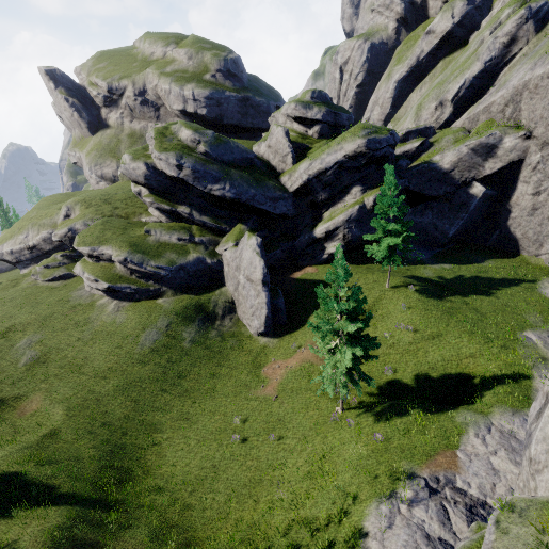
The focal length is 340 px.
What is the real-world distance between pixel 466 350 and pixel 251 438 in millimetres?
15593

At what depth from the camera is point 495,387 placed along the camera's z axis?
18458 millimetres

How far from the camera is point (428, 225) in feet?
123

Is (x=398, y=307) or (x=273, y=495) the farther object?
(x=398, y=307)

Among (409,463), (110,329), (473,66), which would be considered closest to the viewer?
(409,463)

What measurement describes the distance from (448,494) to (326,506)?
526cm

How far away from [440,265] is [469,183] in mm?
9412

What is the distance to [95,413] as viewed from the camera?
81.9ft

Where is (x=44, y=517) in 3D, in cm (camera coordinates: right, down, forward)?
(-1088, 1157, 1709)

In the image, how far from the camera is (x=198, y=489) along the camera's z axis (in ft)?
64.8

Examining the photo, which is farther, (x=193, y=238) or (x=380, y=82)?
(x=380, y=82)

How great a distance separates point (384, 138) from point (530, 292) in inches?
736

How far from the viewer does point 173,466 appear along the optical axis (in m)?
21.5

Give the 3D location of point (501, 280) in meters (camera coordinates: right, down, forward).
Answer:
(20.89, 0.59, 29.82)

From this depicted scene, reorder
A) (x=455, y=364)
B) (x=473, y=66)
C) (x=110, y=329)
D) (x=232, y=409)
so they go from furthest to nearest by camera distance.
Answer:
(x=473, y=66) → (x=110, y=329) → (x=232, y=409) → (x=455, y=364)

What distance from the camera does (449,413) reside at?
17.6 m

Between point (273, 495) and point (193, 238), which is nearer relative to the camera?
point (273, 495)

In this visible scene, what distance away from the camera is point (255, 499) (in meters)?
18.6

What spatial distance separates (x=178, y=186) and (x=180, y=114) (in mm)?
25693

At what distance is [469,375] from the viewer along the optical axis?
834 inches

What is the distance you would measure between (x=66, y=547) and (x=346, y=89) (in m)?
74.0

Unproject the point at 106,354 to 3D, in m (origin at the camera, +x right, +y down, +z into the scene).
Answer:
(-13.78, 6.61, 29.30)

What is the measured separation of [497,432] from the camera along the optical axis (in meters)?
15.8
